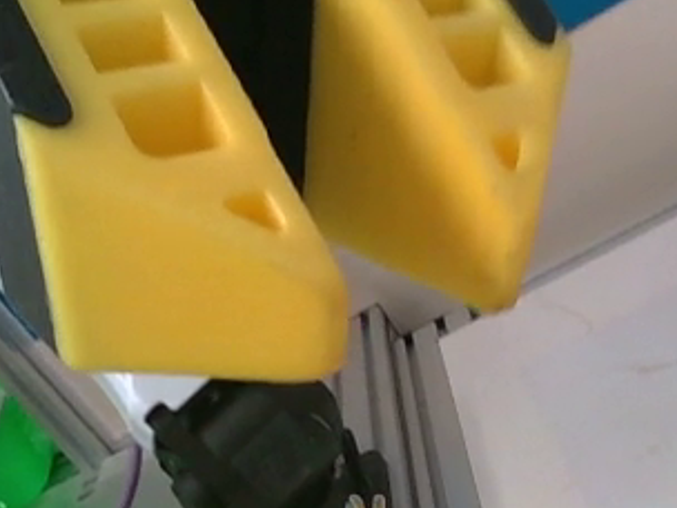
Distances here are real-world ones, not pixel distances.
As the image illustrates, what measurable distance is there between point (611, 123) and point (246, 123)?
2.148 ft

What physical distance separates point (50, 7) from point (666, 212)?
630 mm

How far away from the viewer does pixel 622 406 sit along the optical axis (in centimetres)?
48.3

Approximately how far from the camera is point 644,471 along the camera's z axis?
1.414 ft

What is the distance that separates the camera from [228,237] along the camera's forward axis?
0.089 metres

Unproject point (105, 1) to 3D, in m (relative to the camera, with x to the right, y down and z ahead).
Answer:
(-0.026, -0.028, 0.105)

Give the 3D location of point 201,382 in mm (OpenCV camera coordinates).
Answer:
(-67, 64, 432)

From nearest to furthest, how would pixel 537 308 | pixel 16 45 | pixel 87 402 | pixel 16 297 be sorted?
pixel 16 45
pixel 16 297
pixel 537 308
pixel 87 402

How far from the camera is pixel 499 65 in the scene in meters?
0.121

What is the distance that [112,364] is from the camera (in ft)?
0.336

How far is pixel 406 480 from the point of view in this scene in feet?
1.745

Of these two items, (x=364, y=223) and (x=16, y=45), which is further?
(x=364, y=223)

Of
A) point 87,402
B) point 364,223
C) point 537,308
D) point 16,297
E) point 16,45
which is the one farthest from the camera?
point 87,402

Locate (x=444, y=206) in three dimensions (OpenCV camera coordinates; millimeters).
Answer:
(14, -6, 117)

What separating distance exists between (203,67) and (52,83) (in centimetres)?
1.7

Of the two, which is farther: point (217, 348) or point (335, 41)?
point (335, 41)

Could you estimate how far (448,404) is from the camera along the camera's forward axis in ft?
1.904

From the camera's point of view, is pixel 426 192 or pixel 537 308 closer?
pixel 426 192

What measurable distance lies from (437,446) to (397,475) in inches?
1.26

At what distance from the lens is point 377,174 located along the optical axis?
0.131m

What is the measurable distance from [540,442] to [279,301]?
0.434m

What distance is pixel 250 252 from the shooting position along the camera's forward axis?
3.51 inches

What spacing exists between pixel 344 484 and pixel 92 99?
37.7 centimetres
